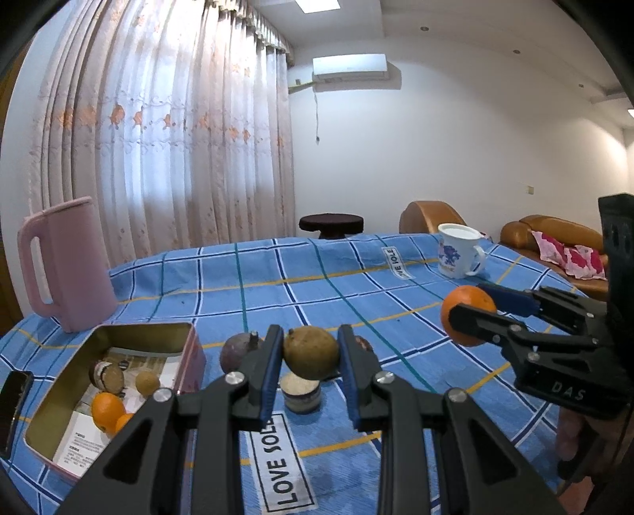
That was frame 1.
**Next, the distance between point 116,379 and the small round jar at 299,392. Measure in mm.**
Straight line: 193 mm.

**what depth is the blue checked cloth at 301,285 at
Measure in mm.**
The blue checked cloth at 301,285 sits about 425 mm away.

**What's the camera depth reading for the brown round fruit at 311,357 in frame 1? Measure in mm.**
Maybe 101 mm.

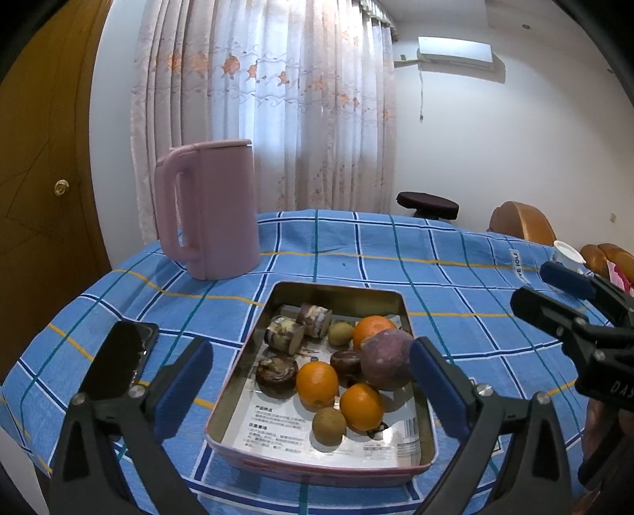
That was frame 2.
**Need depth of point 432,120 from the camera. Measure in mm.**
About 1935 mm from the camera.

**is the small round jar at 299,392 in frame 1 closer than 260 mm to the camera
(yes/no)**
Yes.

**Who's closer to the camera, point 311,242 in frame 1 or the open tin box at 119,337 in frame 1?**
The open tin box at 119,337 in frame 1 is in front.

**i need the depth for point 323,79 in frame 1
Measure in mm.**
Depth: 2033 mm.

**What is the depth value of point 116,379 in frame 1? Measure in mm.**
Roughly 172 mm from the viewpoint.

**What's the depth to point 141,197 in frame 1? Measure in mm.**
About 935 mm.

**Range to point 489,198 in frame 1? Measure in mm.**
Estimated at 2101 mm.

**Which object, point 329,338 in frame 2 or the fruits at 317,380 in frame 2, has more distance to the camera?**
Point 329,338 in frame 2 is more distant.

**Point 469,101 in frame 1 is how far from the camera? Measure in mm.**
It's about 1759 mm away.

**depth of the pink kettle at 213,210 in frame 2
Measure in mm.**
Around 324 mm.

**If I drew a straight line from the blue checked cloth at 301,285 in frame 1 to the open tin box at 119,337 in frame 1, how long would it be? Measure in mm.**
Roughly 305 mm in a straight line.

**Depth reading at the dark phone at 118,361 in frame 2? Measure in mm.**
Roughly 192 mm.

